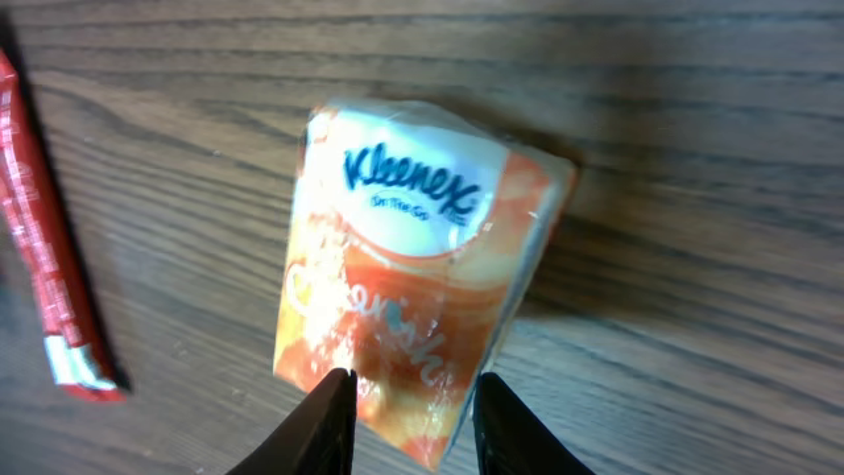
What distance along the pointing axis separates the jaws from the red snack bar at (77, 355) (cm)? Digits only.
6.5

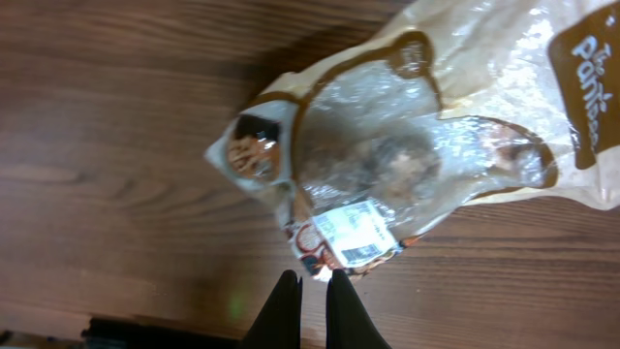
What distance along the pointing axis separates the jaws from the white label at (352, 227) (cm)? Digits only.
7.7

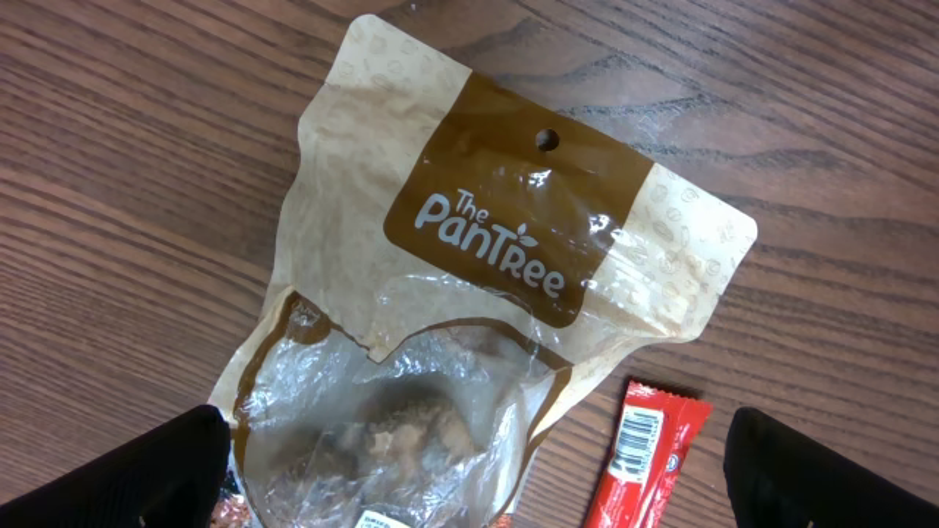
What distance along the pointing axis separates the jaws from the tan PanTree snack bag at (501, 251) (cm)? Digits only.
7.0

